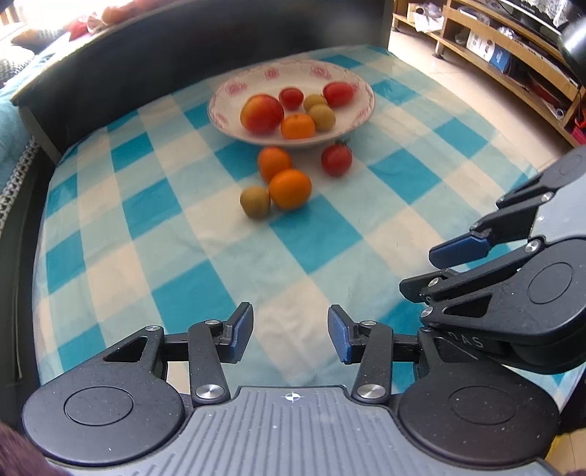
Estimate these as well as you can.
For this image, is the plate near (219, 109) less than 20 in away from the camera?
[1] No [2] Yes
[2] Yes

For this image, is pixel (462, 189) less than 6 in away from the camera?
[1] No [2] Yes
[1] No

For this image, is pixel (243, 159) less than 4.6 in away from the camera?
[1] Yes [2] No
[2] No

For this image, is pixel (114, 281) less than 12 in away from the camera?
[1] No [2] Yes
[2] Yes

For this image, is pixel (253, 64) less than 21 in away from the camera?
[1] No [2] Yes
[2] Yes

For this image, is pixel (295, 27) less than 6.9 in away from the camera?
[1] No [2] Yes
[1] No

